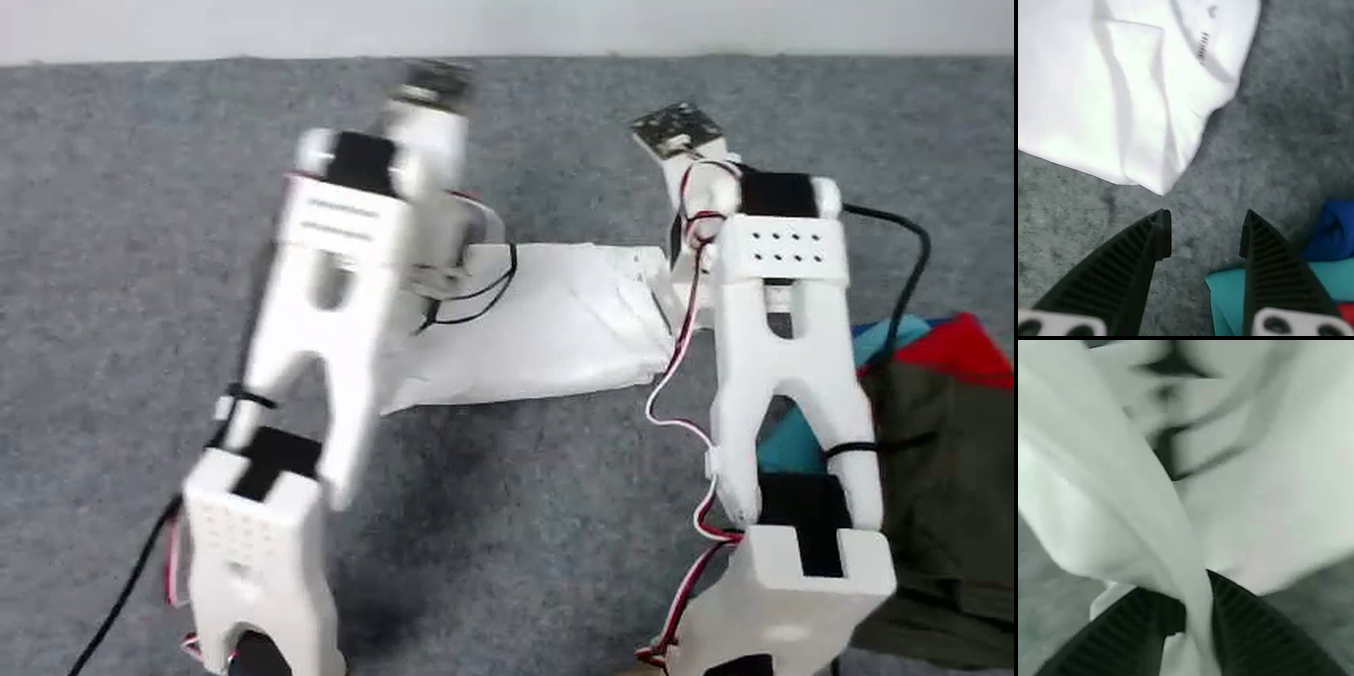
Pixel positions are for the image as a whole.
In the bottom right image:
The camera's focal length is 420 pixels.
Q1. Compute the depth of the spot at pixel [1247, 352] in camera coordinates. I need it in metres.
A1. 0.193 m

Q2. Range to the spot at pixel [1291, 580]? I need it in metres.
A2. 0.216 m

Q3. need distance the spot at pixel [1235, 410] to the spot at pixel [1205, 494]
I need it in metres.
A3. 0.041 m

Q4. the spot at pixel [1235, 410] or the spot at pixel [1081, 672] nearer to camera
A4. The spot at pixel [1081, 672]

Q5. Need depth of the spot at pixel [1205, 494] from the camera. I need it in metres.
A5. 0.198 m

